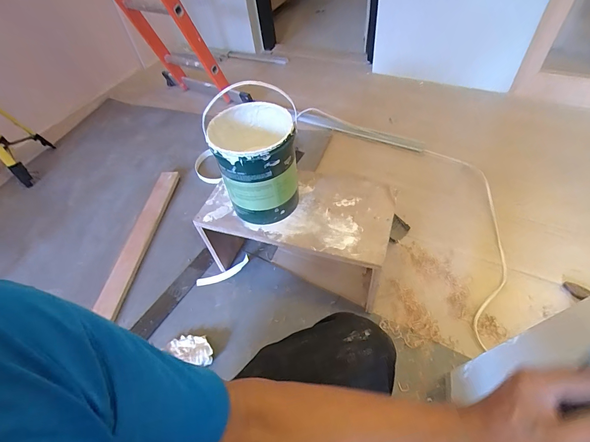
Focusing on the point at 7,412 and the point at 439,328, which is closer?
the point at 7,412

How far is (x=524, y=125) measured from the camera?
1199 millimetres

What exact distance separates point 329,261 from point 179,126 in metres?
0.893

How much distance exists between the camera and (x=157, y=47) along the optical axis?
1.362 m

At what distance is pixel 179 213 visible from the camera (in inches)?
42.38

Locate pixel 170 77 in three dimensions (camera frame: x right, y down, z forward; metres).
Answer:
(-0.582, -0.675, 1.505)

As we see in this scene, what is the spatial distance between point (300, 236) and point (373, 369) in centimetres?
31.4

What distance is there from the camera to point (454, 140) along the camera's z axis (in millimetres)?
1248

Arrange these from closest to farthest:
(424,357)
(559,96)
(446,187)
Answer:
(424,357), (446,187), (559,96)

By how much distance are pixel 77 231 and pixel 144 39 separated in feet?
2.711

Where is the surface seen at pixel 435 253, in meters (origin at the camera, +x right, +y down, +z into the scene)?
(0.404, 0.093, 0.922)

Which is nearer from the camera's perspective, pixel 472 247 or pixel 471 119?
pixel 472 247

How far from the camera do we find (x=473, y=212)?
3.268 ft

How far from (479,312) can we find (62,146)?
160.2 cm

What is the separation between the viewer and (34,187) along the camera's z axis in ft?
4.237

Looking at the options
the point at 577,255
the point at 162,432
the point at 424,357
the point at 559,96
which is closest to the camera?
the point at 162,432

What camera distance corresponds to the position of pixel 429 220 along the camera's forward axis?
101.4cm

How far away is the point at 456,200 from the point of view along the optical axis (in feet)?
3.430

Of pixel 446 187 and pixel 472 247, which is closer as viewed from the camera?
pixel 472 247

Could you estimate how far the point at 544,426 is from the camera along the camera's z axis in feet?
0.954

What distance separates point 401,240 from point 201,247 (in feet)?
1.982

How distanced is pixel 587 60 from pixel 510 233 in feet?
3.348

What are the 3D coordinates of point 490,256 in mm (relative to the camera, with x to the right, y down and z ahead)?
(540, 98, 889)
